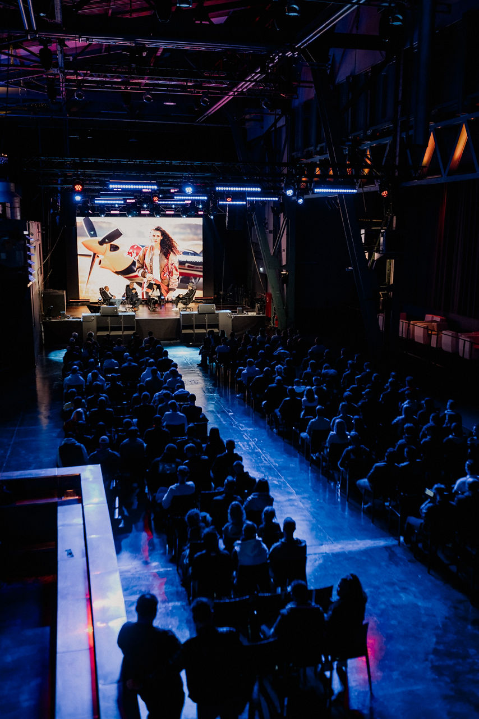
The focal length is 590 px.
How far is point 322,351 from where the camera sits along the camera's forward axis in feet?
52.0

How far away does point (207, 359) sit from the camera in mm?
18281

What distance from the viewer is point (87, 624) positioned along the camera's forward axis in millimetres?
4734

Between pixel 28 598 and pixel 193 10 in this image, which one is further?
pixel 193 10

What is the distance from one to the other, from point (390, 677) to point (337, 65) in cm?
1650

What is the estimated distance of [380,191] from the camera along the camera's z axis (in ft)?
45.0

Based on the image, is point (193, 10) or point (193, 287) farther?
point (193, 287)

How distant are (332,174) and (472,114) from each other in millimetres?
3732

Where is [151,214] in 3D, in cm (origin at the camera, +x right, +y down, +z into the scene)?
(-343, -565, 2325)

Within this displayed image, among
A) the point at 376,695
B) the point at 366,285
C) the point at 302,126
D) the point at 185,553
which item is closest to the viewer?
the point at 376,695

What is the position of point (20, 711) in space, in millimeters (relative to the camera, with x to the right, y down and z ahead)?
(-1716, 2757, 4656)

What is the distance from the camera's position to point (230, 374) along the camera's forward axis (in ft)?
53.4

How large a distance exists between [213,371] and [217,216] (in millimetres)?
13289

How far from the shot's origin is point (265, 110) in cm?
2292

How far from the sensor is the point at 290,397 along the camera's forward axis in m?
11.3

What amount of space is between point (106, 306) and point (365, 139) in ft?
34.6

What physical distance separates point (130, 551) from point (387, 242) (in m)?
8.81

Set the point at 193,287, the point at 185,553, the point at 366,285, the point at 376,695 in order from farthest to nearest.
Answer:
the point at 193,287
the point at 366,285
the point at 185,553
the point at 376,695

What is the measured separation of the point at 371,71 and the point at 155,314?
39.6 ft

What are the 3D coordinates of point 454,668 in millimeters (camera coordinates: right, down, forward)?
(1936, 2775, 5352)

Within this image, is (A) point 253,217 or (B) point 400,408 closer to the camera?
(B) point 400,408

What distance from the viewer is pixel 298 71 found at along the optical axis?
58.3 feet

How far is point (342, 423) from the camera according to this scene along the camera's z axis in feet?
30.4
